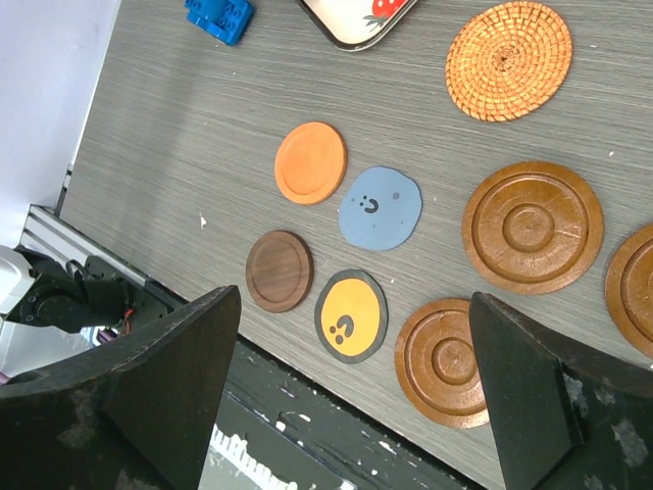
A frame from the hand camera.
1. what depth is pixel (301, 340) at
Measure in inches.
Pixel (301, 340) sits about 18.5 in away.
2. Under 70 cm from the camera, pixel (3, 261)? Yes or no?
yes
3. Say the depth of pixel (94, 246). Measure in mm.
687 mm.
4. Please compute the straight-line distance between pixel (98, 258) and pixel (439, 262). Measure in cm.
I get 51.6 cm.
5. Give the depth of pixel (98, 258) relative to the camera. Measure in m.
Its depth is about 0.670 m.
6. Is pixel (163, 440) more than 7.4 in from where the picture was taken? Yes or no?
no
